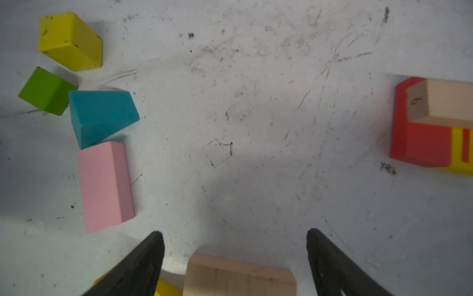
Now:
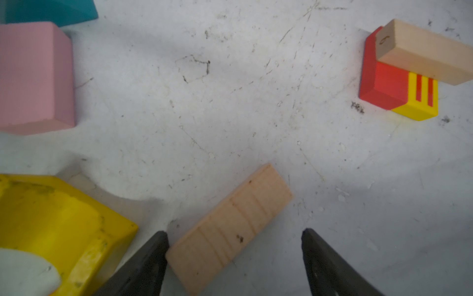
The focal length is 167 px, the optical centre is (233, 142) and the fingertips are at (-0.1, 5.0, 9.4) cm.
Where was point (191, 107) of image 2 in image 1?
[219, 190]
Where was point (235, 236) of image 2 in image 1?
out of view
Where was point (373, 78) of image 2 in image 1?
[405, 142]
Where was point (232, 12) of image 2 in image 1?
[248, 87]
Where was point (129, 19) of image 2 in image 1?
[163, 114]
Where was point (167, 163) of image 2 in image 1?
[205, 243]
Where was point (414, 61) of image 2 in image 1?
[455, 123]
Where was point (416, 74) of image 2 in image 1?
[462, 130]
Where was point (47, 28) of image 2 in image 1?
[107, 146]
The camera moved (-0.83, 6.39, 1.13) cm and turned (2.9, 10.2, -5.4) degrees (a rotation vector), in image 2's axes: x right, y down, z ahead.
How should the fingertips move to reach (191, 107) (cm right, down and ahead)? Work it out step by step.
Match in image 1: (219, 190)
Lens distortion: small
Corrected for the turn = (219, 190) rotated by (-2.9, -10.2, 5.4) degrees = (183, 198)
Shift in y = 198 - 107 = 91 px
Pixels from centre = 198 - 142 = 56 px
Depth = (focal length · move down - pixels from centre · move ahead) / shift = (167 · 6.39 - 56 · 1.13) / 91 = (1067.13 - 63.28) / 91 = 1003.85 / 91 = 11.0 cm
Right of the camera = (x - centre x) · depth / focal length = (191 - 233) · 11.0 / 167 = -2.8 cm
Down from the camera = (y - centre y) · depth / focal length = (107 - 142) · 11.0 / 167 = -2.3 cm
Offset = (right, down, depth) - fingertips = (-2.8, -2.3, 11.0) - (-0.1, 5.0, 9.4) = (-2.7, -7.3, 1.6) cm
Is that point where the fingertips would close? no
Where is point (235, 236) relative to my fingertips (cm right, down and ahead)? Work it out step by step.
Match in image 1: out of view, so can't triangulate
Depth by eye ≈ 9.4 cm
Right of the camera ≈ 0.1 cm
Down from the camera ≈ 5.0 cm
Offset = (right, down, depth) - fingertips = (0.1, 5.0, 9.4) - (-0.1, 5.0, 9.4) = (0.2, 0.0, 0.0) cm
Is that point where the fingertips would close? yes
